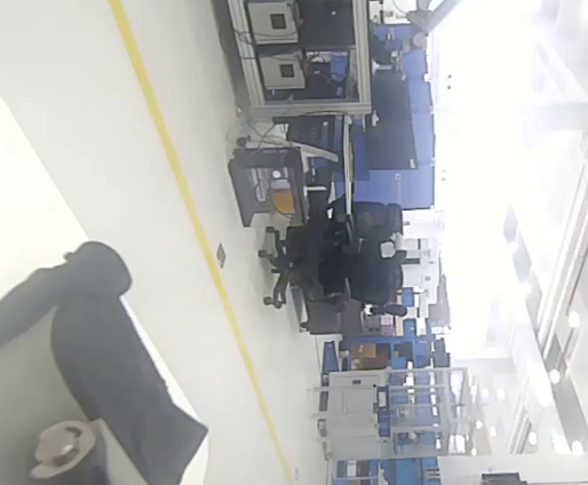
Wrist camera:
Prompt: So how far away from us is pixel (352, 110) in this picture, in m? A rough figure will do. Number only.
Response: 3.52

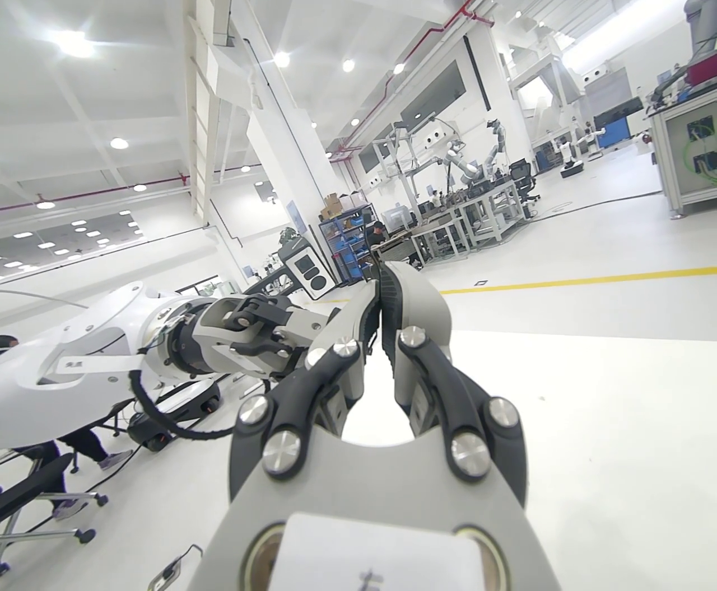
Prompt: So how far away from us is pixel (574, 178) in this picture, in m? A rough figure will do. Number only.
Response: 5.62

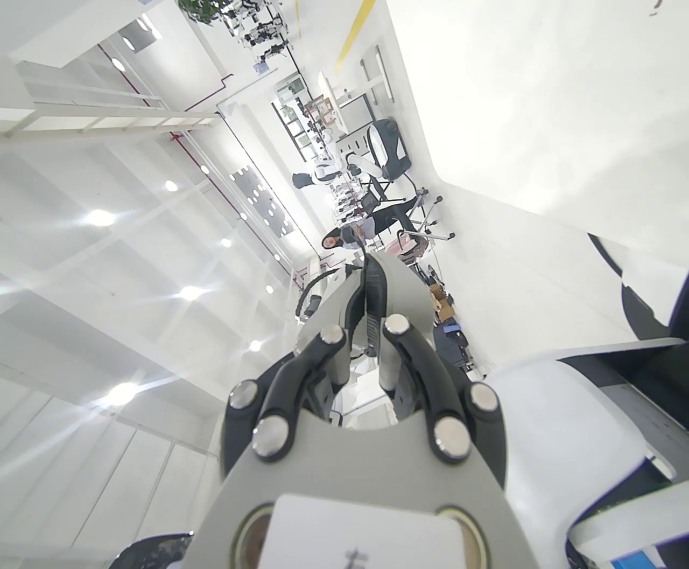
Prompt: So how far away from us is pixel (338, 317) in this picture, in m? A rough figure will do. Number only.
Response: 0.10

